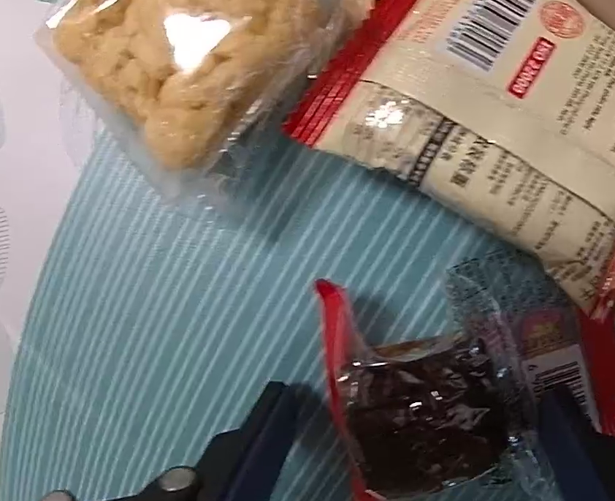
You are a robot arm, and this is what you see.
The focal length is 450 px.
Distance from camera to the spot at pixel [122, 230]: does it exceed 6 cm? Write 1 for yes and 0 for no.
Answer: 1
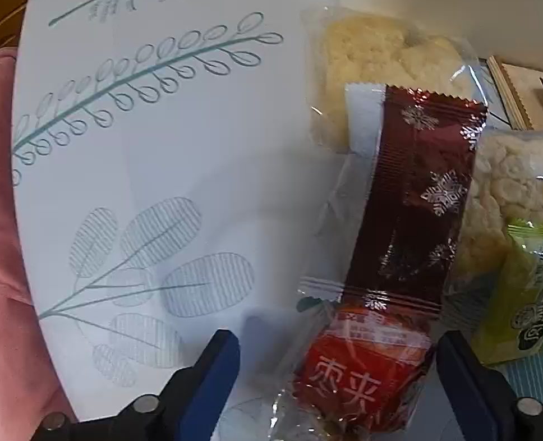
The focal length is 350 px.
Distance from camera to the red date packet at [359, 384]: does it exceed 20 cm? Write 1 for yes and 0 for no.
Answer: 0
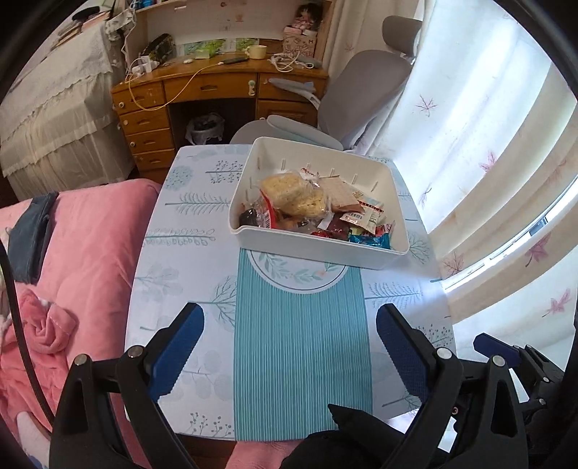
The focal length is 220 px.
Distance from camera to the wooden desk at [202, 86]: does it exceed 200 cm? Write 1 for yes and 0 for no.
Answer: 0
